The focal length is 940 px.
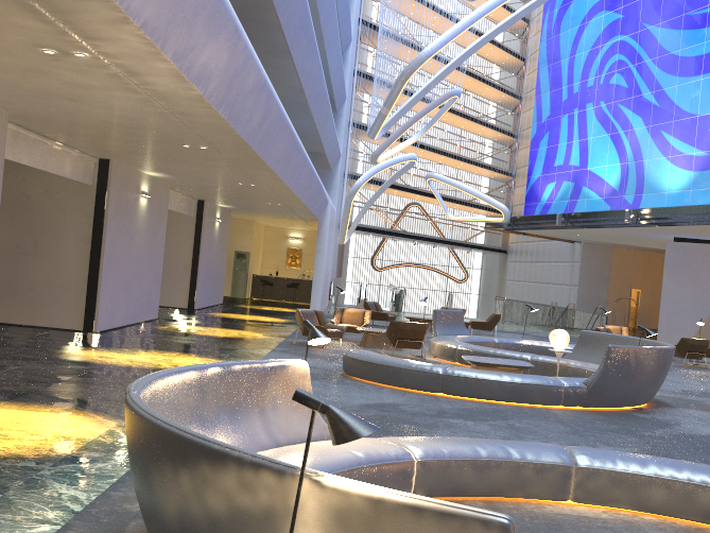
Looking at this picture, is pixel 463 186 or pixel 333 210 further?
pixel 463 186

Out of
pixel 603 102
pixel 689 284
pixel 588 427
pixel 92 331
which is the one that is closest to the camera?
pixel 588 427

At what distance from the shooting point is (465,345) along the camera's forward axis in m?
19.0

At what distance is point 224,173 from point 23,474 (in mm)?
13101

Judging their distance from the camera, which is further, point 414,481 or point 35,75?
point 35,75

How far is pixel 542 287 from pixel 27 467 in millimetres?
49338

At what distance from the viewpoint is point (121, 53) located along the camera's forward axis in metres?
8.44

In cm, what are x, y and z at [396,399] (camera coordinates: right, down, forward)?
(57, 183, 1287)

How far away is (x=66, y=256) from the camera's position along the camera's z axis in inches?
732

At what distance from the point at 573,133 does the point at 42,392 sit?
3318cm

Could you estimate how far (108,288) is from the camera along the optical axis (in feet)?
62.8

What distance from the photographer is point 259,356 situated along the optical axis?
17.1 metres

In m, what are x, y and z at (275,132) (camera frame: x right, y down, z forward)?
(-1.34, -2.25, 15.82)

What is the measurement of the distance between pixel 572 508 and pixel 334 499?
469 centimetres

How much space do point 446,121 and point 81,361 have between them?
4702 cm

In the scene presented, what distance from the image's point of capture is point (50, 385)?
37.0ft

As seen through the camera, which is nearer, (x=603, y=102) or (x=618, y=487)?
(x=618, y=487)

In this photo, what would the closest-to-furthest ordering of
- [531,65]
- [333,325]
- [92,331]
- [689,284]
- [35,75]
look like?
1. [35,75]
2. [92,331]
3. [333,325]
4. [689,284]
5. [531,65]

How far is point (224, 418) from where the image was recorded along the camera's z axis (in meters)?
6.44

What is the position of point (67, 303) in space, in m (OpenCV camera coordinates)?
(-5.67, 0.72, 18.58)

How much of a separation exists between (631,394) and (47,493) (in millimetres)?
9812

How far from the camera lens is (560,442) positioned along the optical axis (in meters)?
10.6

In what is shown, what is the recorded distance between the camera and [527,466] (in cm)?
741
